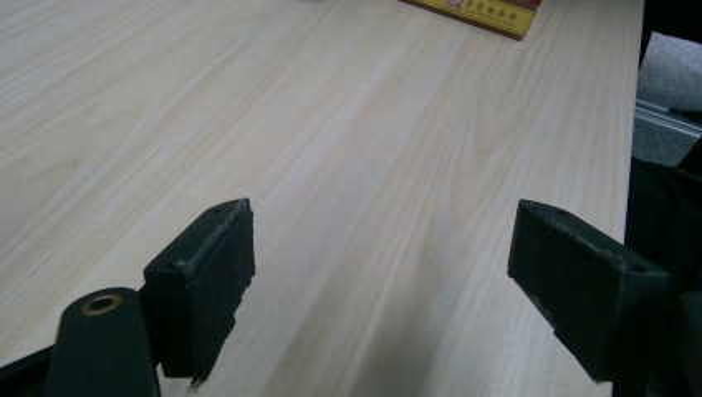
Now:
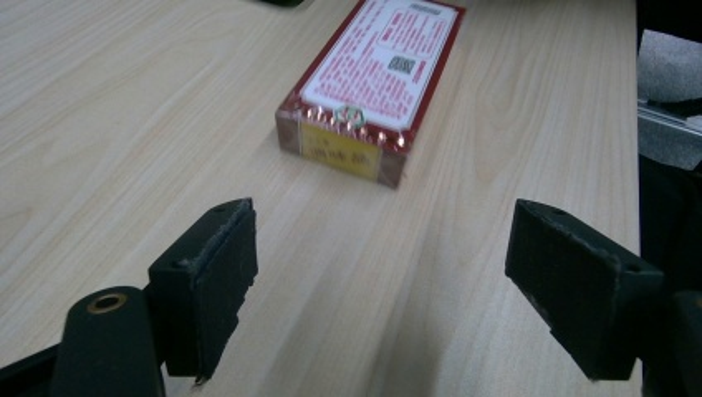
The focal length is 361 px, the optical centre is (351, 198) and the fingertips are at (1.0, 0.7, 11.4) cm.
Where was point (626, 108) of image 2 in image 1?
[624, 96]
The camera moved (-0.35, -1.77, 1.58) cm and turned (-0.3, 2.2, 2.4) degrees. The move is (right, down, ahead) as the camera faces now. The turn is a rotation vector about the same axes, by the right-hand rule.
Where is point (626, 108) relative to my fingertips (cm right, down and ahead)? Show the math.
Same point in image 1: (624, 96)
Lens distortion: small
Without the rotation = (624, 96) rotated by (0.3, -2.2, -2.4) degrees = (599, 86)
Disparity in x = 599 - 626 = -27 px
Pixels from centre = 599 - 351 = 248 px
Depth = (focal length * move right - pixels from centre * move ahead) / disparity = (361 * (-0.35) - 248 * 1.58) / (-27) = (-126.35 - 391.84) / (-27) = -518.19 / (-27) = 19.2 cm
Right of the camera: about 14.8 cm
Down from the camera: about -4.9 cm
Offset = (right, down, depth) - fingertips = (14.8, -4.9, 19.2) - (1.0, 0.7, 11.4) = (13.8, -5.6, 7.8) cm
Between the fingers? no
